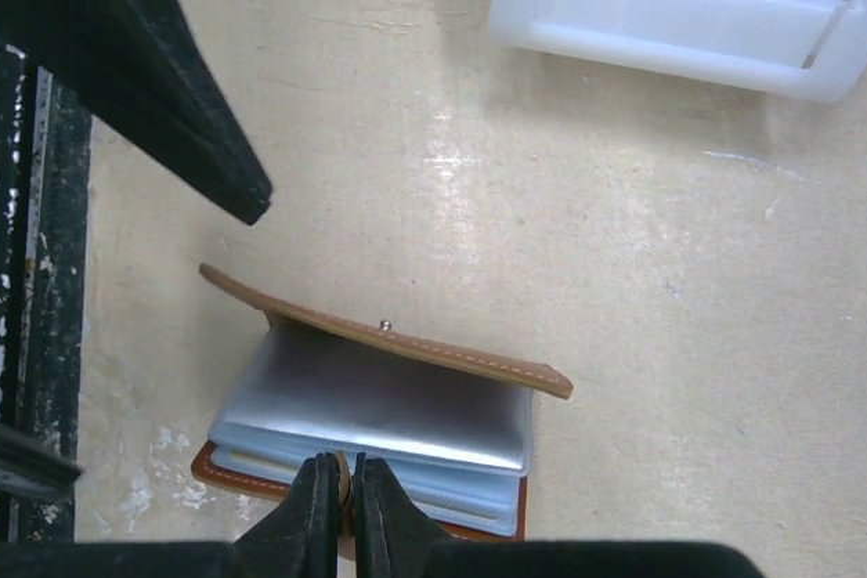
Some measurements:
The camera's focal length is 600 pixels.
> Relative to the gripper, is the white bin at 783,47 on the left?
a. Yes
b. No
b
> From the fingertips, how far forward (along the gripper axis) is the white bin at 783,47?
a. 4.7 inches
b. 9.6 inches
a
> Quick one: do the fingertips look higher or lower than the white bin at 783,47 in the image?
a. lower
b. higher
a
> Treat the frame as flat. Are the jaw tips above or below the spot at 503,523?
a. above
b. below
a
